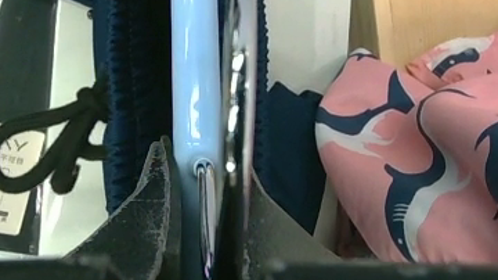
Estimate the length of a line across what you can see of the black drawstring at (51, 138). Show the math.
Physical size ≈ 6.0 cm
Edge pixels: (39, 112), (74, 184)
Size in pixels = √((74 - 39)² + (184 - 112)²) = 80 px
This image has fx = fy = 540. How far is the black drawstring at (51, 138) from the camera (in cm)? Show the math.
Distance = focal length × physical size / size in pixels = 540 × 6.0 / 80 = 40.5 cm
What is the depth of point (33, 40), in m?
0.41
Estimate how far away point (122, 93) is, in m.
0.18
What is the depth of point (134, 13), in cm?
17.4
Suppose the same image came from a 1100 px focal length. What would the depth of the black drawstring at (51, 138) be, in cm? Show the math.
Distance = focal length × physical size / size in pixels = 1100 × 6.0 / 80 = 82.5 cm
